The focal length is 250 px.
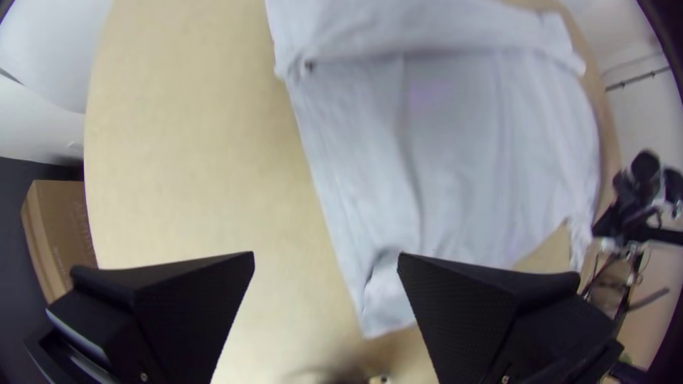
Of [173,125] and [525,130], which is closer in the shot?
[173,125]

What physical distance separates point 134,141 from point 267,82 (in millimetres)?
157

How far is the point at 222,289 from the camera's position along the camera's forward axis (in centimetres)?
7.6

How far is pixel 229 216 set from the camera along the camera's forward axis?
0.210 m

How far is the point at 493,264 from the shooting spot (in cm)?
23.5

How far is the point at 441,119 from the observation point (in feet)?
0.745

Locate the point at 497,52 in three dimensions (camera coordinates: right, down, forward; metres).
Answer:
(0.243, -0.203, 0.240)

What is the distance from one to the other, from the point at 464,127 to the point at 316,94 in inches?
6.36

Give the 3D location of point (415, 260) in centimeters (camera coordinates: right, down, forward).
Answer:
(3.5, 2.6, 9.1)

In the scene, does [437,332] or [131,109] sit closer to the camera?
[437,332]

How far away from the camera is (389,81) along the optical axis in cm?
22.2

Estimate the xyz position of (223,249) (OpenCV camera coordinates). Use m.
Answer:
(-0.094, 0.050, 0.208)

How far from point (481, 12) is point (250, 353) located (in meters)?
0.550

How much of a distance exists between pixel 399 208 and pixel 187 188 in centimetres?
20.1

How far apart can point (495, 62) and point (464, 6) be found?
10.3 centimetres

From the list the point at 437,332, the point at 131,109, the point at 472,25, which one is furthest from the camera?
the point at 472,25

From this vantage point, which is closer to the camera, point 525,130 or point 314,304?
point 314,304

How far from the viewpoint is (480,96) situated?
9.19 inches

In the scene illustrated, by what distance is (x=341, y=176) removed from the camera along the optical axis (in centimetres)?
21.9

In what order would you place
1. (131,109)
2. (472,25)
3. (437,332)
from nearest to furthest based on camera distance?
(437,332)
(131,109)
(472,25)

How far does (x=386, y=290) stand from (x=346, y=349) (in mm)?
77

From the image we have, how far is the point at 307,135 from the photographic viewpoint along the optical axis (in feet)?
0.708

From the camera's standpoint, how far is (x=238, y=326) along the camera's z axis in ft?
0.682
